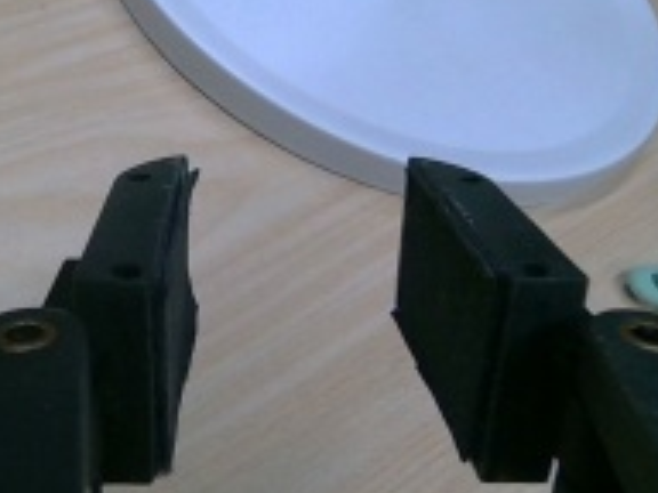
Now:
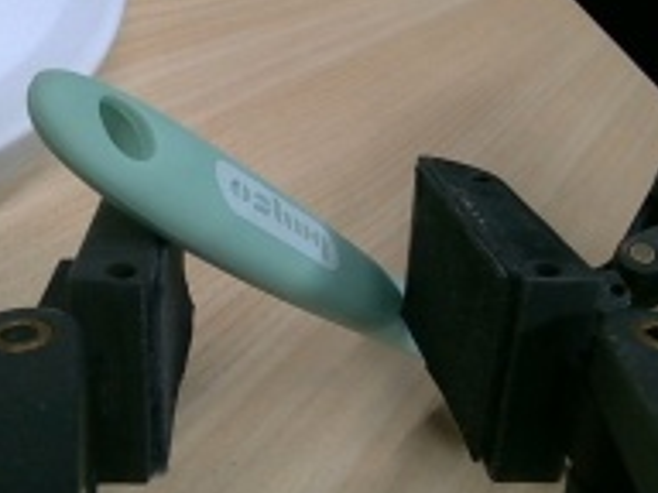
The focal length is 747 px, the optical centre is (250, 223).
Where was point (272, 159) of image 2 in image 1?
out of view
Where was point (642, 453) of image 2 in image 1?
on the gripper
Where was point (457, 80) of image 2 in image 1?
out of view
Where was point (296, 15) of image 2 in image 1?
out of view
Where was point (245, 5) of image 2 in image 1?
out of view
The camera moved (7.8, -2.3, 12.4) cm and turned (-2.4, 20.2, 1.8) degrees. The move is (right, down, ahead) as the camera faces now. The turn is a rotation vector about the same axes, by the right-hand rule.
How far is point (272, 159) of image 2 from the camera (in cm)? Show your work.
In image 1: out of view, so can't triangulate
Estimated depth ≈ 19.5 cm
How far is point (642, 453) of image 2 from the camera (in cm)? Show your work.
In image 1: it moves with the camera, so can't triangulate
Estimated depth ≈ 6.4 cm
